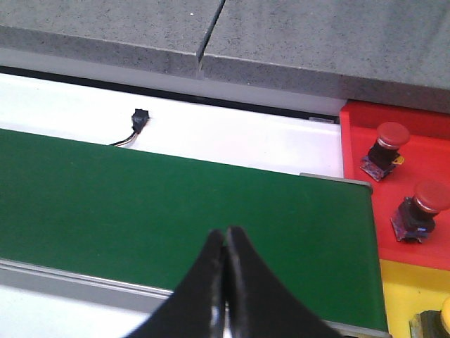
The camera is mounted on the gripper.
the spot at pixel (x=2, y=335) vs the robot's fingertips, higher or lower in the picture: Lower
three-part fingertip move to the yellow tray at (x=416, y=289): Right: 20.1 cm / down: 18.7 cm / forward: 20.4 cm
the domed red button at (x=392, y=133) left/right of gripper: Right
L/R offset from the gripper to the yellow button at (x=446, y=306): Right: 18.1 cm
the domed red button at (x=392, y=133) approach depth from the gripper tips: 30.5 cm
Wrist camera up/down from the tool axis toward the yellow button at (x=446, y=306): Down
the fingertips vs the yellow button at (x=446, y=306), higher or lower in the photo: Higher
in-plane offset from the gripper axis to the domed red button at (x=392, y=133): Right: 19.7 cm / down: 4.4 cm
